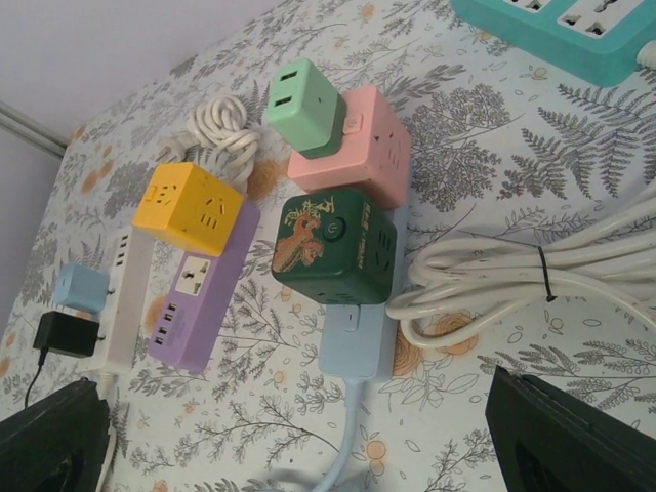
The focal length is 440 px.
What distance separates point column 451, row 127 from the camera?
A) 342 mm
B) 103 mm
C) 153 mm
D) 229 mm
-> A) 342 mm
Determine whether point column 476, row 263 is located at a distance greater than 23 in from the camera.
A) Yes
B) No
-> B) No
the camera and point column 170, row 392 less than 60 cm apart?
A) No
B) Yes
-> B) Yes
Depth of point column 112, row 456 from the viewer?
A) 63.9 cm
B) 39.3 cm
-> B) 39.3 cm
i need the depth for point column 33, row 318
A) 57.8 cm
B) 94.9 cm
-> A) 57.8 cm
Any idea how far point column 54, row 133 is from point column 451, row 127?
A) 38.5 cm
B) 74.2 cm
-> B) 74.2 cm
